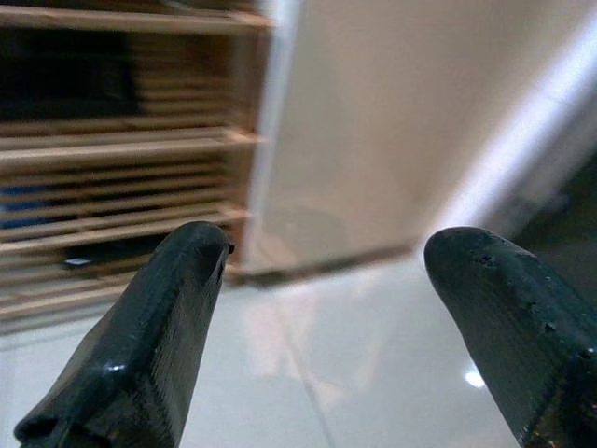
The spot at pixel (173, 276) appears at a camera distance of 2.8 in.
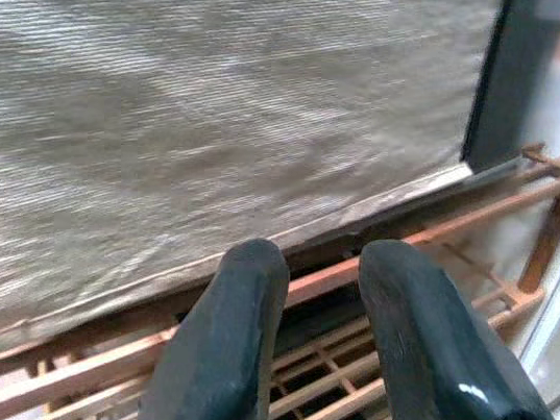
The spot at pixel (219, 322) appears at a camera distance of 2.5 in.
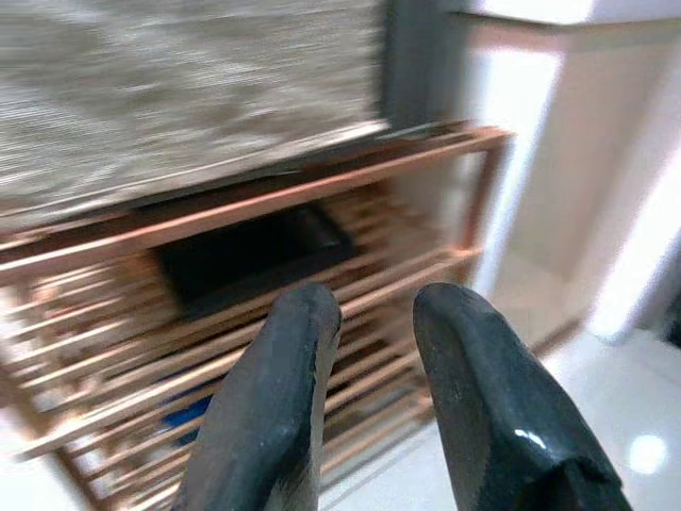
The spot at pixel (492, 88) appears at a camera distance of 21.2 in.
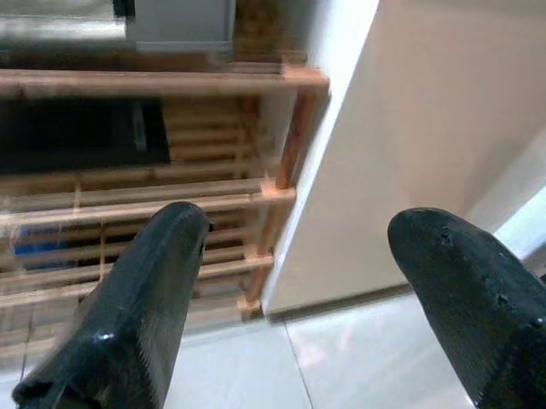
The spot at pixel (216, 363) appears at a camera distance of 29.6 in.
